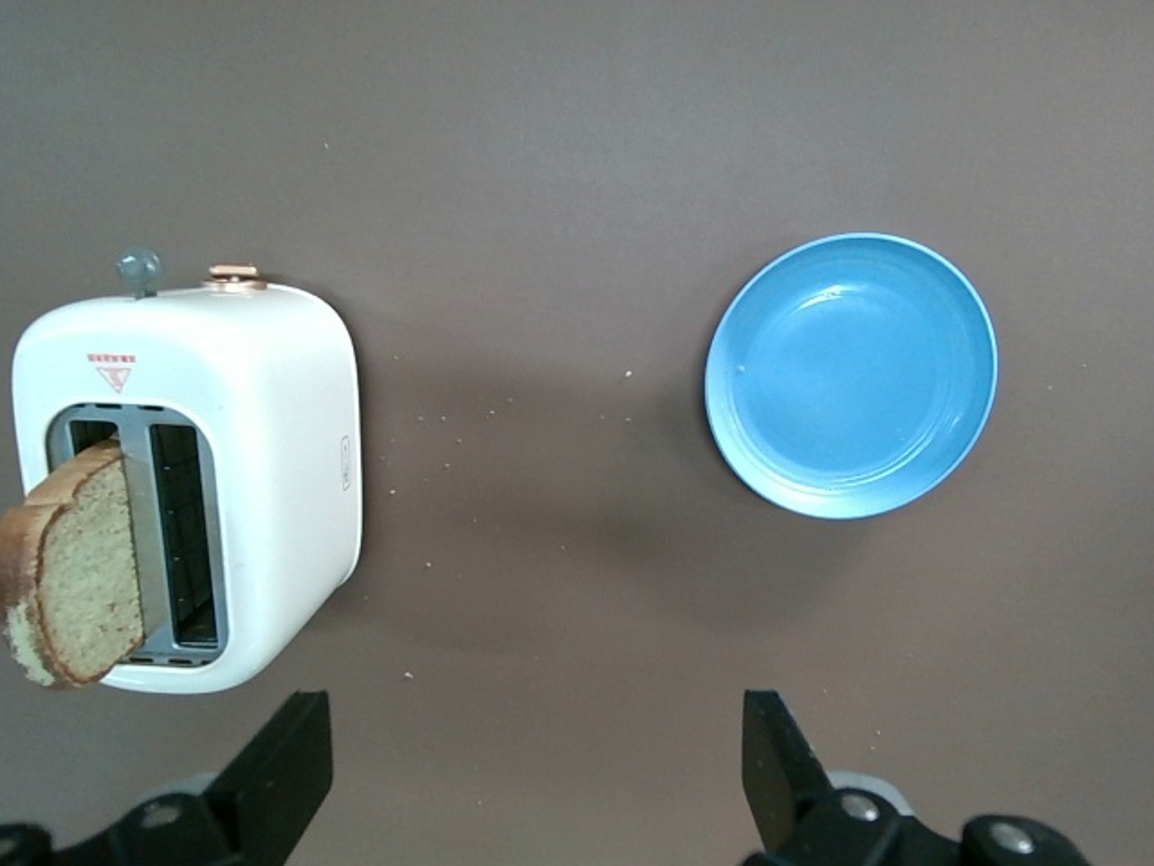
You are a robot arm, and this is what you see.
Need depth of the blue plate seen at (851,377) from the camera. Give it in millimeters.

Close to 495mm.

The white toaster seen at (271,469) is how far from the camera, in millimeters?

Depth: 374mm.

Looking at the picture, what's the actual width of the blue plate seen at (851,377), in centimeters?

19.9cm or so.

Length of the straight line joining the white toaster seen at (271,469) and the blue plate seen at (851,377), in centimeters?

About 38.3cm, straight-line.

